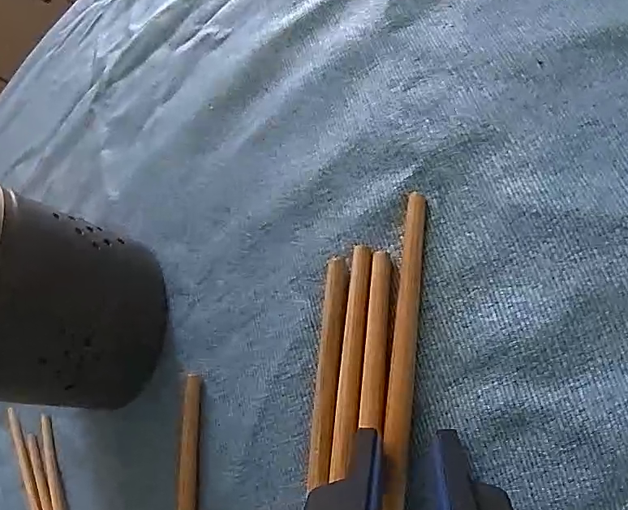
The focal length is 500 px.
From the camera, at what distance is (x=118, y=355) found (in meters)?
0.173

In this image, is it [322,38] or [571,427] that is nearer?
[571,427]

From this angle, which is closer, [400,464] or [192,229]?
[400,464]

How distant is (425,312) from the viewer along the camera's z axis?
0.132 meters

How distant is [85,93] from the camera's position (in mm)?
304

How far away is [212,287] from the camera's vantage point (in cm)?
17.9

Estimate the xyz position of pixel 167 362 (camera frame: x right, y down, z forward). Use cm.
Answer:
(-5.7, 3.9, 18.3)

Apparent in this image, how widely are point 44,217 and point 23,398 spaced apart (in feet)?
0.209

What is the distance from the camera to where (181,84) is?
9.19 inches

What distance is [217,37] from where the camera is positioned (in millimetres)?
230

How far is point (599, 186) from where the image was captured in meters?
0.115

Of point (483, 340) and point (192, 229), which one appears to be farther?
point (192, 229)

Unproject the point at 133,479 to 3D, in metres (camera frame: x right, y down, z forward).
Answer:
(-0.077, 0.088, 0.179)

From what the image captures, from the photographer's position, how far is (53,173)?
0.294 metres

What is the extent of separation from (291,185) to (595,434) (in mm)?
124

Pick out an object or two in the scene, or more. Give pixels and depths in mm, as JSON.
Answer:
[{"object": "holder", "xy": [68, 313], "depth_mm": 154}]

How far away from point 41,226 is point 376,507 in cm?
13.6

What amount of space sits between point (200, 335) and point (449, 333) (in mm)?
92
